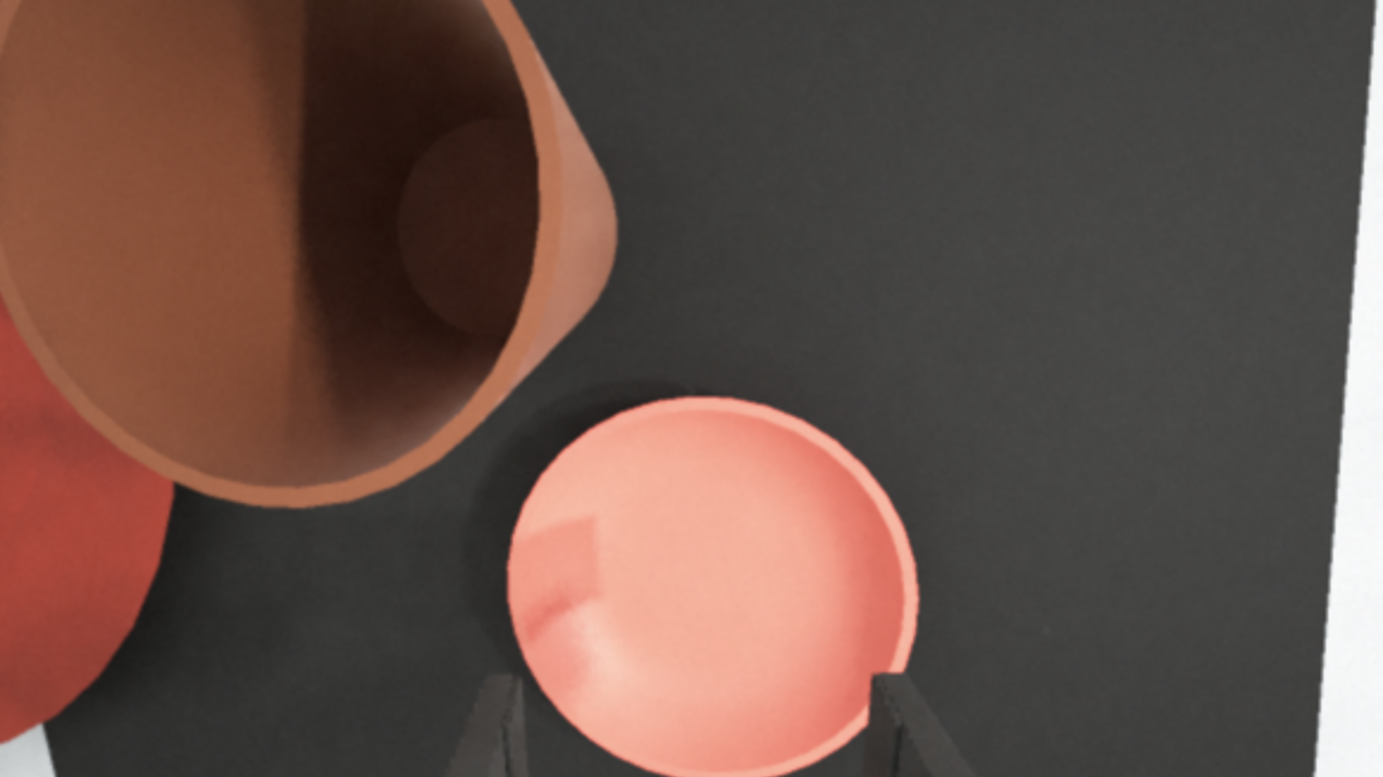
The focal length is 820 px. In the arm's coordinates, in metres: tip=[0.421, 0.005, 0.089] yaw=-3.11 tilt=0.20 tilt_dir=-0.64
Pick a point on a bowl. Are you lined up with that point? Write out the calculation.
Bowl: at (711, 589)
Where the gripper would land: (720, 573)
Offset right in the picture ≈ -0.002 m
Offset up in the picture ≈ -0.005 m
Picture right, in the arm's axes = (cos(yaw), sin(yaw)) = (cos(-3.11), sin(-3.11)) = (-1.000, -0.032)
Picture up, in the arm's axes = (-sin(yaw), cos(yaw)) = (0.032, -1.000)
Move = offset right × picture right + offset up × picture up = -0.002 × (-1.000, -0.032) + (-0.005) × (0.032, -1.000) = (0.002, 0.005) m
Goal = tip + move = (0.421, 0.005) + (0.002, 0.005) = (0.423, 0.010) m
Length of the move = √(0.002² + 0.005²) = 0.005 m
Lined up (within 0.02 m)? 0.005 < 0.02, so yes
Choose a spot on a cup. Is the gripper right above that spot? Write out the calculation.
Cup: at (277, 179)
Where the gripper would land: (720, 573)
Offset right in the picture ≈ -0.093 m
Offset up in the picture ≈ 0.102 m
Picture right, in the arm's axes = (cos(yaw), sin(yaw)) = (cos(-3.11), sin(-3.11)) = (-1.000, -0.032)
Picture up, in the arm's axes = (-sin(yaw), cos(yaw)) = (0.032, -1.000)
Move = offset right × picture right + offset up × picture up = -0.093 × (-1.000, -0.032) + 0.102 × (0.032, -1.000) = (0.096, -0.099) m
Goal = tip + move = (0.421, 0.005) + (0.096, -0.099) = (0.517, -0.094) m
Length of the move = √(0.096² + (-0.099)²) = 0.138 m
Lined up (within 0.02 m)? 0.138 ≥ 0.02, so no
